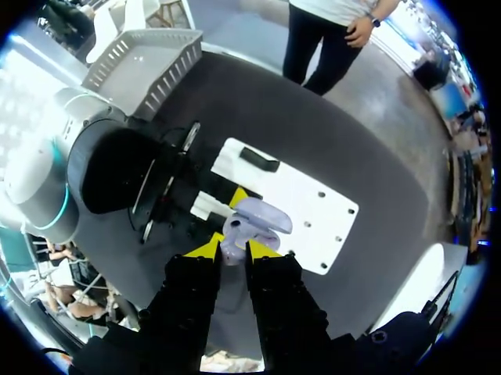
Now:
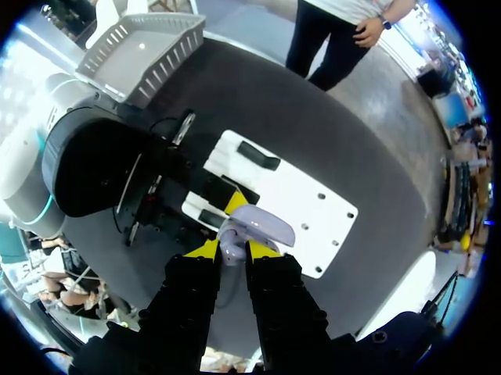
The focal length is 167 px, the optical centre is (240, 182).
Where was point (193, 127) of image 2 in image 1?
[199, 136]
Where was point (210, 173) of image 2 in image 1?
[216, 174]
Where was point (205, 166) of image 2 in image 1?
[211, 170]
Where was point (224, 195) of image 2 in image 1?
[228, 191]
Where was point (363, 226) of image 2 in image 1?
[365, 221]
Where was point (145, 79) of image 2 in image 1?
[151, 93]
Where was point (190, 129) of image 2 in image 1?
[196, 137]
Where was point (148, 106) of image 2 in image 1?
[154, 119]
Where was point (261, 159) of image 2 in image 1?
[263, 163]
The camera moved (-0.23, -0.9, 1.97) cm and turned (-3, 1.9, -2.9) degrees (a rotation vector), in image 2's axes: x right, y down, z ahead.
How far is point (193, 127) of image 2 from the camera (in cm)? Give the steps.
Same point in image 1: (199, 136)
Lens distortion: small
Corrected for the turn = (199, 136) rotated by (3, -1.9, 2.9) degrees = (195, 124)
Disparity in y = 124 - 127 = -3 px, too small to triangulate
Depth by eye ≈ 26.8 cm
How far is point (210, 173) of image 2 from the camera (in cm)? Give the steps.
Same point in image 1: (216, 174)
Lens distortion: small
Corrected for the turn = (216, 174) rotated by (3, -1.9, 2.9) degrees = (211, 164)
Disparity in y = 164 - 173 = -9 px, too small to triangulate
Depth by eye ≈ 12.1 cm
